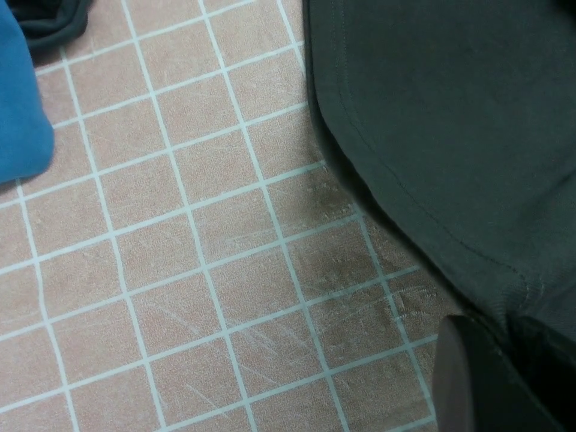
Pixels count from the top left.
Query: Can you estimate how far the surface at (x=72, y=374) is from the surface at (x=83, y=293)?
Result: 1.8 in
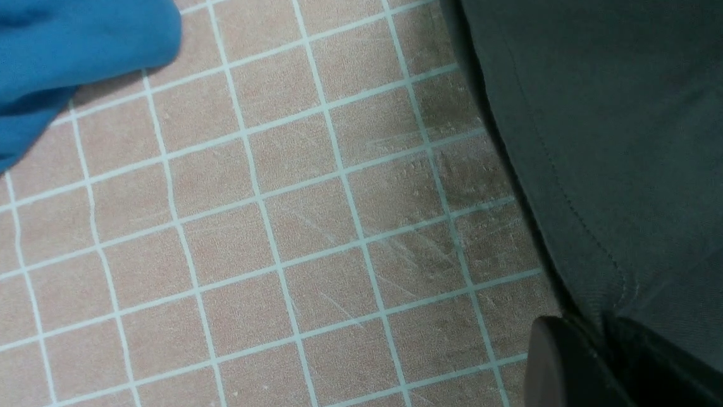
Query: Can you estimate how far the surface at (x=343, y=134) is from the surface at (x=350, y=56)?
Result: 1.7 in
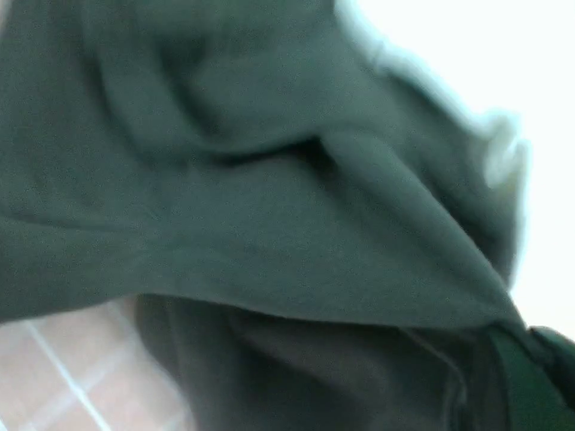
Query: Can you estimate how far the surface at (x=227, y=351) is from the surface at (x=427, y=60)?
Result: 8.7 in
